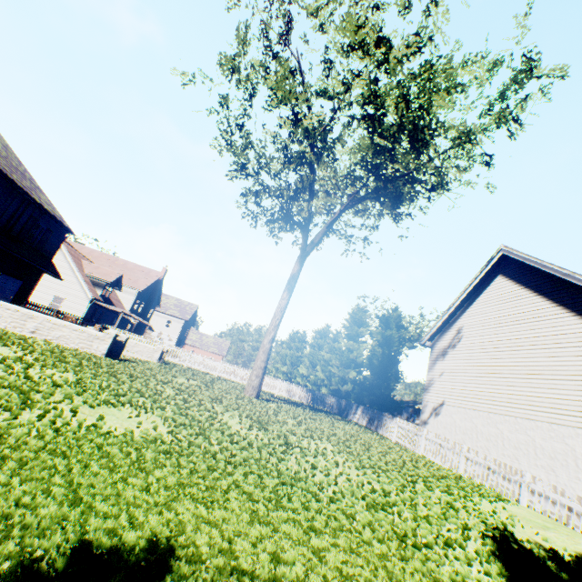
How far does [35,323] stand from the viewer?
36.4 feet

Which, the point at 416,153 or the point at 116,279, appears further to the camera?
the point at 116,279

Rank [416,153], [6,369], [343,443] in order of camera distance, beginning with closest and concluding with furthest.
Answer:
[6,369], [343,443], [416,153]

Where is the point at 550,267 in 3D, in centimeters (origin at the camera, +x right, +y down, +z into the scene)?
(1022, -91, 1145)

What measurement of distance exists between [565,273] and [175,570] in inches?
562

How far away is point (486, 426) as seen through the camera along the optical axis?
1238cm

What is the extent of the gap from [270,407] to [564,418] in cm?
1033

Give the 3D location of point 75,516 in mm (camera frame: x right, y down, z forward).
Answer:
(-1972, 2064, 2668)

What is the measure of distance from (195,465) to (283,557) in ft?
6.13

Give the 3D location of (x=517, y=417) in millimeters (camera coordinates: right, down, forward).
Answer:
(8735, 4884, 11203)

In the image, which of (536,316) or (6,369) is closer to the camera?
(6,369)

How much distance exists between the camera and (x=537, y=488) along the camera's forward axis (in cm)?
800

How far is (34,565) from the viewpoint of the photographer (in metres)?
2.14

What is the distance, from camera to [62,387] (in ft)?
18.8

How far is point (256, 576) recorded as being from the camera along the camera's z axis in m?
2.63

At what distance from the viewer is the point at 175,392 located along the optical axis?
29.0 ft

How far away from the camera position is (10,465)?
9.92 feet

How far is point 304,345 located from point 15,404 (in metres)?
54.2

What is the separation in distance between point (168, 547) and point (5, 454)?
216 cm

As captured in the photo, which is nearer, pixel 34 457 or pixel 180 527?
pixel 180 527

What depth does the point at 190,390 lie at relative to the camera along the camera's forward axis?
964 cm

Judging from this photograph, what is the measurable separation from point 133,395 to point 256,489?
14.1 ft

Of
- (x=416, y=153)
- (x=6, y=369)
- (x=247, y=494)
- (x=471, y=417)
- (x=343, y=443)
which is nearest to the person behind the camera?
(x=247, y=494)
